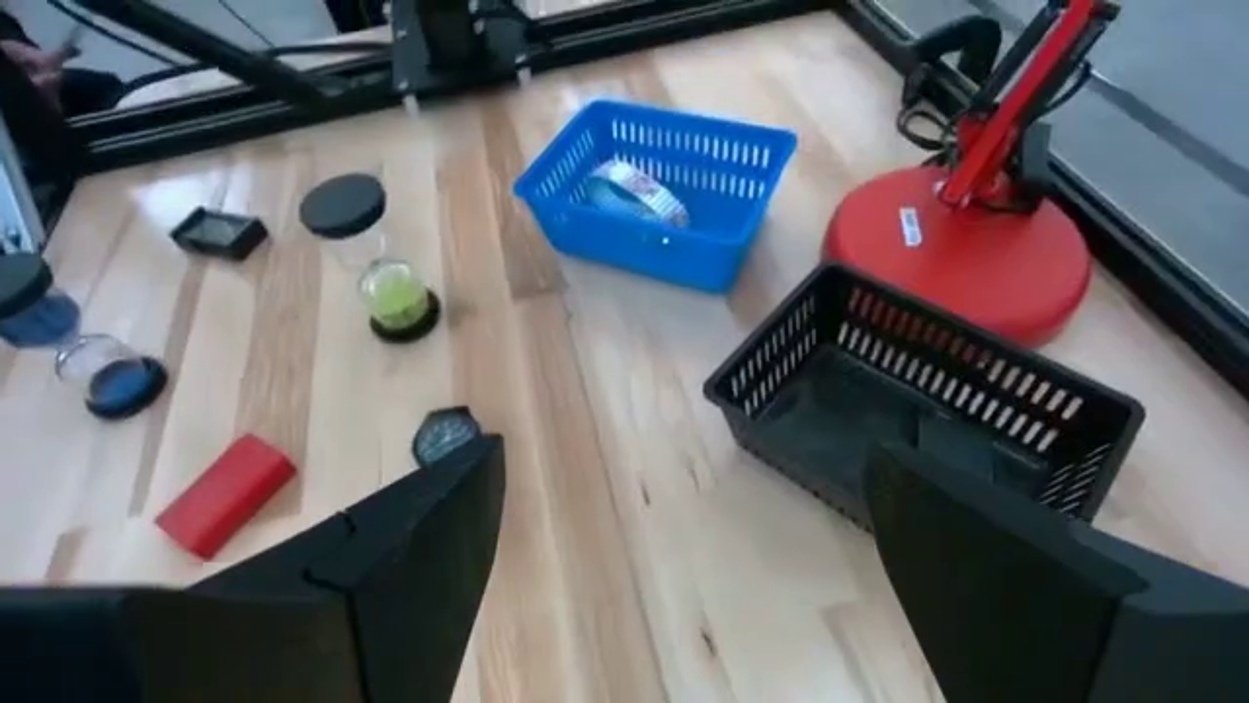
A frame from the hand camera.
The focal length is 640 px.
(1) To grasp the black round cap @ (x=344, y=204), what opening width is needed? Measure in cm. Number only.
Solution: 4.4
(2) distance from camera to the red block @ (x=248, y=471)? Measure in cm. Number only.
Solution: 33.9
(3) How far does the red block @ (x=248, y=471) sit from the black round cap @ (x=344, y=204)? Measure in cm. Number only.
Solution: 15.2
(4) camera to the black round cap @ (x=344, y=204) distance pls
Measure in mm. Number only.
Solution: 339
